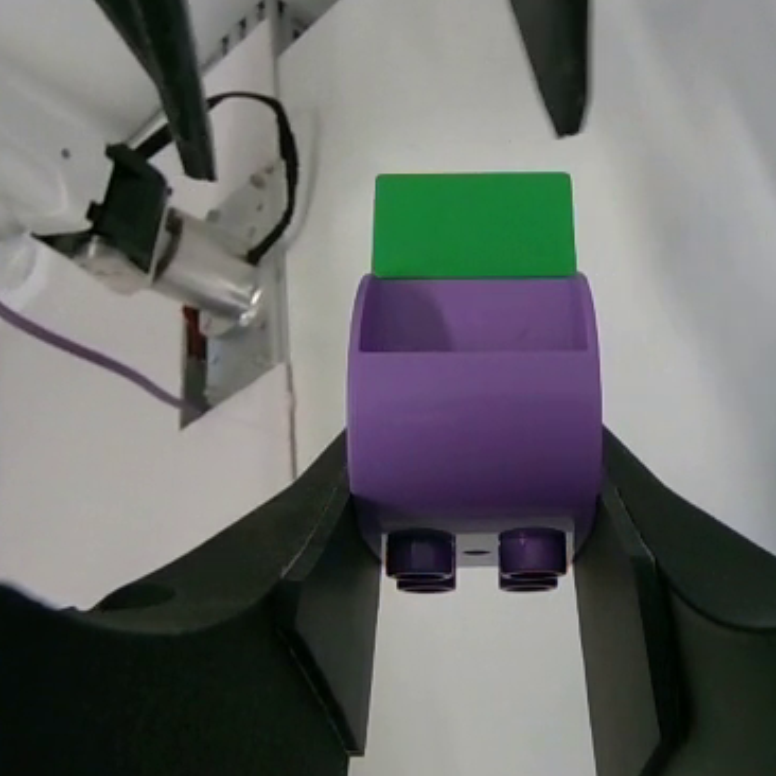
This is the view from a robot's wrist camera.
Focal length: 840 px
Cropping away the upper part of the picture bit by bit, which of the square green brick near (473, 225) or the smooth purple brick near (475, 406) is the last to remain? The smooth purple brick
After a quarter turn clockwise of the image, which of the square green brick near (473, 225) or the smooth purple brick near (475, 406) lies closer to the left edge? The smooth purple brick
